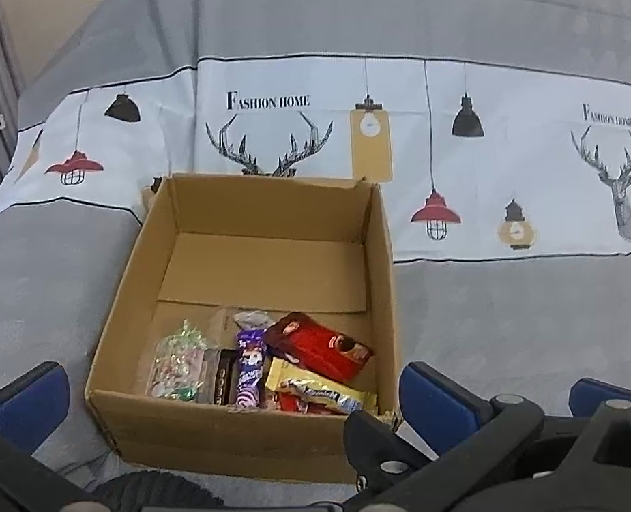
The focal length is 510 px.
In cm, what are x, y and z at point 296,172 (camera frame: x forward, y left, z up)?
(74.4, 2.7, 12.3)

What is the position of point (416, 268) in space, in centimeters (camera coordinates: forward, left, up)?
(71.9, -14.5, -1.9)

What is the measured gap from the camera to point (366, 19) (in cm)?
74.5

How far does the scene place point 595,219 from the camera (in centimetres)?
76.0

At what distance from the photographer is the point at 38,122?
29.86 inches

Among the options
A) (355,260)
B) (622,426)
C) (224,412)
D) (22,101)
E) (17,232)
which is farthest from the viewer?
(22,101)

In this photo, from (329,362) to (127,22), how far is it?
0.644 meters

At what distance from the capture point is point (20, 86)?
95.2 cm

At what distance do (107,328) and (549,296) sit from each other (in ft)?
1.921

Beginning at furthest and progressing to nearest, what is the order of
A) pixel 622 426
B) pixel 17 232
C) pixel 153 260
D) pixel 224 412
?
1. pixel 153 260
2. pixel 17 232
3. pixel 224 412
4. pixel 622 426

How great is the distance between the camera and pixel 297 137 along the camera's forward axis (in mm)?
745

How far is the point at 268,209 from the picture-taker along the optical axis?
0.679 metres

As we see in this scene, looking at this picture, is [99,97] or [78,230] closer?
[78,230]

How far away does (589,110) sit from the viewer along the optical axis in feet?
2.555

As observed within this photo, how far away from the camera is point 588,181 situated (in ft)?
2.530

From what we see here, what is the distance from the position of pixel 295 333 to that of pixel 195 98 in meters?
0.400

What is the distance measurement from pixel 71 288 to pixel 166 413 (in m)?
0.175

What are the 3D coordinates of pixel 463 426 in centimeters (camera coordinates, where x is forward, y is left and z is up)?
(10.3, -3.3, -3.7)

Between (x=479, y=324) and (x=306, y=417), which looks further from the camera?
(x=479, y=324)

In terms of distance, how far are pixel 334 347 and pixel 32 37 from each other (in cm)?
97.1

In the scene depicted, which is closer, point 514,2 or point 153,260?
point 153,260

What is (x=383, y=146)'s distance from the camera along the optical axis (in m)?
0.753

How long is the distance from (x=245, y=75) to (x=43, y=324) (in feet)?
1.590
